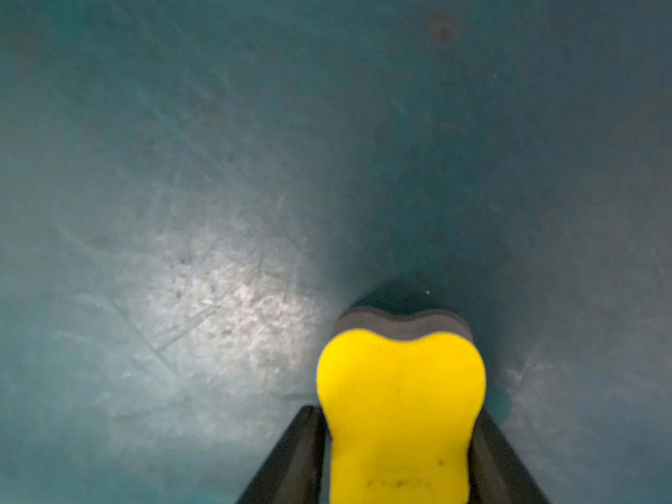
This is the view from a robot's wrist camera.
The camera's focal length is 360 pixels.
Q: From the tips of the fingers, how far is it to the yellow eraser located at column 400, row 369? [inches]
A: 1.2 in
